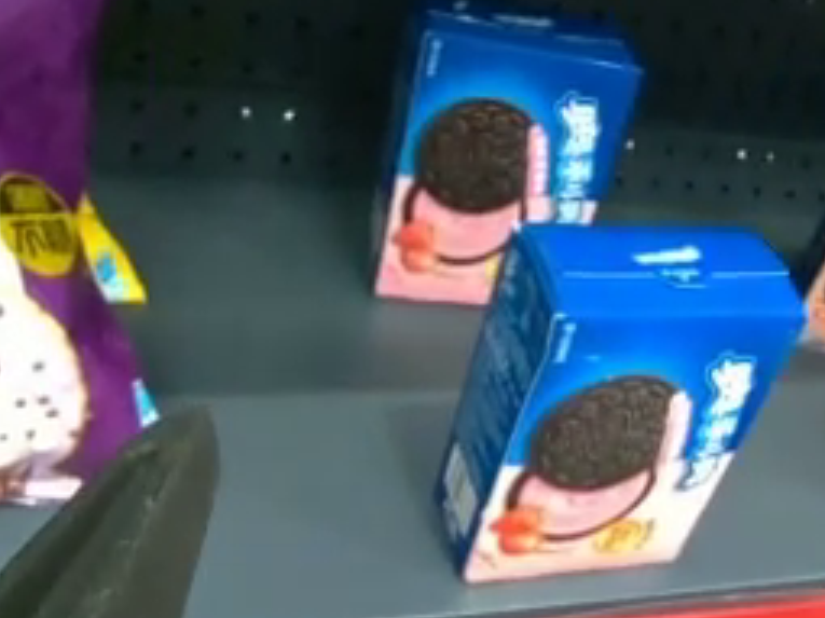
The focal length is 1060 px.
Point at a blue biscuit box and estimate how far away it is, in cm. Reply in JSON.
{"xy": [645, 315], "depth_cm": 34.0}
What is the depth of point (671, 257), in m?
0.359
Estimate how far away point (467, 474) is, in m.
0.406
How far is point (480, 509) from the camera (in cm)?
39.6
